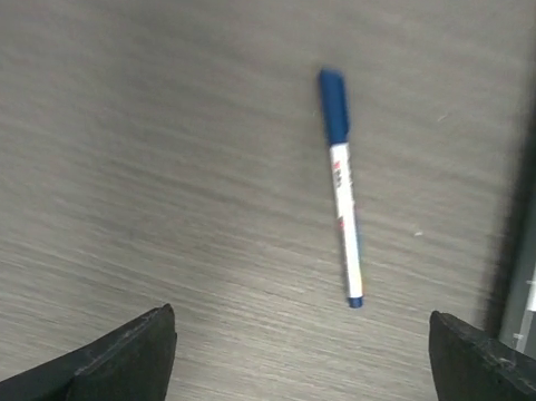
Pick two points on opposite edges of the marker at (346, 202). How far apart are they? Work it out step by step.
Physical span ≈ 13.9 cm
Edges: (330, 69), (359, 306)
Apparent span = √((359 - 330)² + (306 - 69)²) = 239 px
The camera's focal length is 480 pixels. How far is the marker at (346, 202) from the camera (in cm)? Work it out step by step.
Distance from the camera = focal length × physical span / apparent span = 480 × 13.9 / 239 = 27.9 cm
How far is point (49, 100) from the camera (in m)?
0.262
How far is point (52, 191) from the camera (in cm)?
27.3
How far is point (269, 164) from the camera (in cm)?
28.1
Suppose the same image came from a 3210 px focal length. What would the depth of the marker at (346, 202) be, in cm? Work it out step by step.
Distance from the camera = focal length × physical span / apparent span = 3210 × 13.9 / 239 = 186.7 cm
